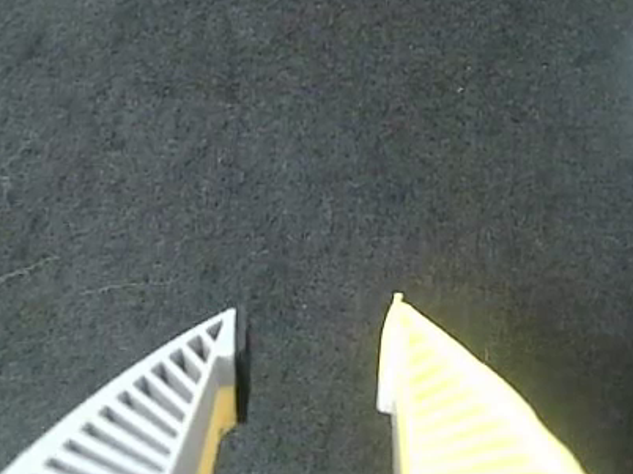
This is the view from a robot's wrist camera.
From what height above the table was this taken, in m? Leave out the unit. 0.181
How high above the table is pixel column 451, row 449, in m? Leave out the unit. 0.081
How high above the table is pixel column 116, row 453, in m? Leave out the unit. 0.085
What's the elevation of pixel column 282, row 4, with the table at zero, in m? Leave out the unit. 0.000
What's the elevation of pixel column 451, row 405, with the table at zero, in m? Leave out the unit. 0.074
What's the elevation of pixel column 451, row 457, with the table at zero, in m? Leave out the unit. 0.083
